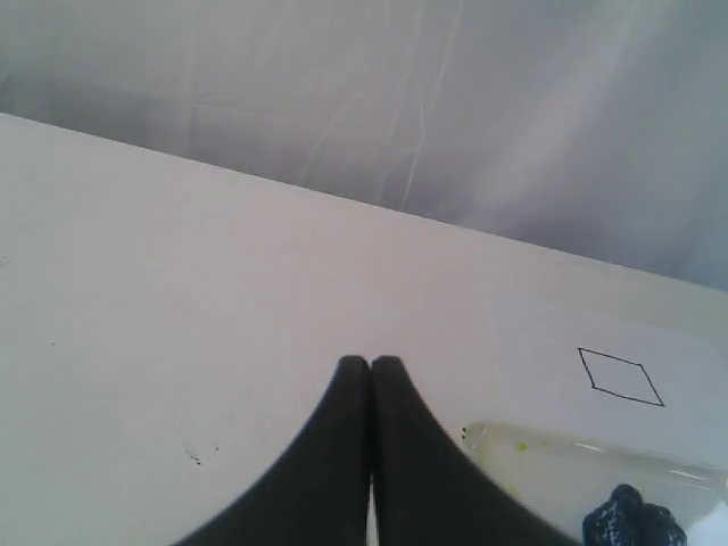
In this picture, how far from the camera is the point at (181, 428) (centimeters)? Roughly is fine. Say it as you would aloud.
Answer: thirty-nine centimetres
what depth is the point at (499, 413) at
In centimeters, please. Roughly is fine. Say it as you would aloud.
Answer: forty-nine centimetres
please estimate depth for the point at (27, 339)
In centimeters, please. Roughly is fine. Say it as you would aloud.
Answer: forty-two centimetres
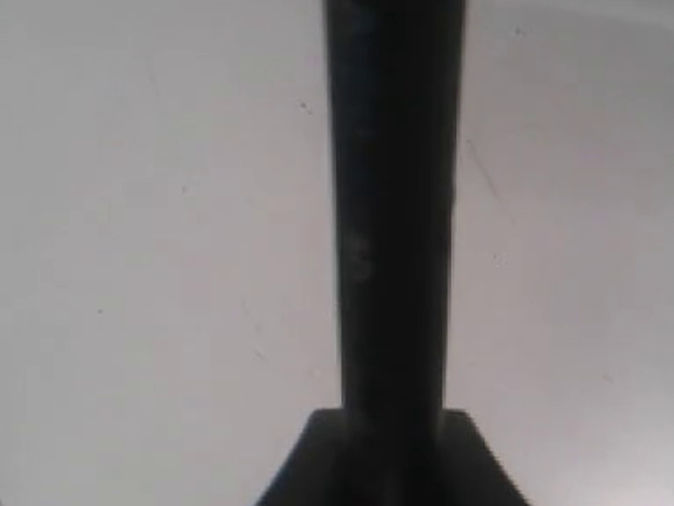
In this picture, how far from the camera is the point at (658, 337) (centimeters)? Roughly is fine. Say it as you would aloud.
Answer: fourteen centimetres
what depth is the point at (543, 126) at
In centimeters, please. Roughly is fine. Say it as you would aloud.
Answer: thirteen centimetres
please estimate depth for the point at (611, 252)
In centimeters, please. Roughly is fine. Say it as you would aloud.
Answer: fourteen centimetres
